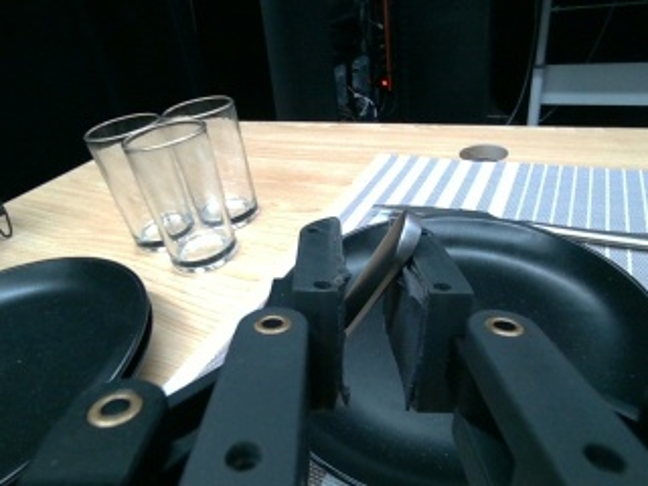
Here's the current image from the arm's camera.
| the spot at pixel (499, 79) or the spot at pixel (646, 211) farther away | The spot at pixel (499, 79). |
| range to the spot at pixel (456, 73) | 1.698 meters. |
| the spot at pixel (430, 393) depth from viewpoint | 0.082 meters. |
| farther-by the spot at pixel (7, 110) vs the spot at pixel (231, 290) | 0.812 meters. |
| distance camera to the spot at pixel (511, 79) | 1.877 meters. |
